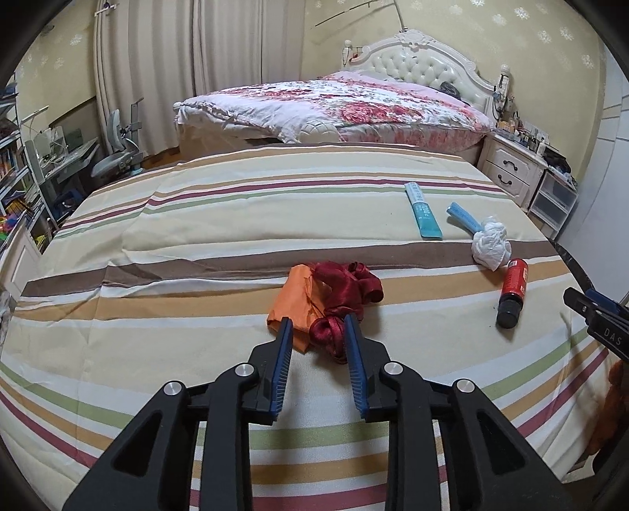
In this photo, of the surface at [174, 221] and the surface at [388, 363], the one closer to the camera is the surface at [388, 363].
The range from the camera to the surface at [511, 330] is 144 mm.
The Euclidean distance from the surface at [388, 363] to the surface at [273, 155] measures 348 mm.
